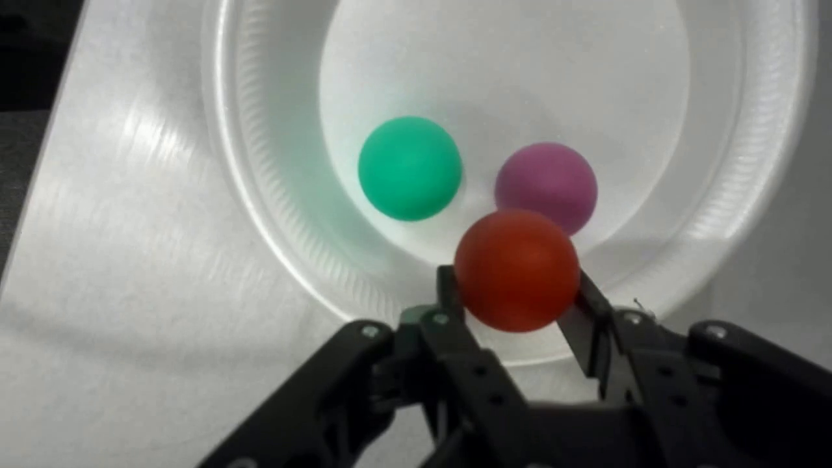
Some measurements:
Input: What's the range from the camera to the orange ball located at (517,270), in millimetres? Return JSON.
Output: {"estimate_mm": 136}
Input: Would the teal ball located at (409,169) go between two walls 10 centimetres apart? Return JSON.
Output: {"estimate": true}
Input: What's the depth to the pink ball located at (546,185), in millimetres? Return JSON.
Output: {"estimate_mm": 170}
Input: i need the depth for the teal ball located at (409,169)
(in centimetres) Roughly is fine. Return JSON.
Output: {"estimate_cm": 17}
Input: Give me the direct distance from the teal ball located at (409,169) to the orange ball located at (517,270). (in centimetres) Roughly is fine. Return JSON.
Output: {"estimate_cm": 6}
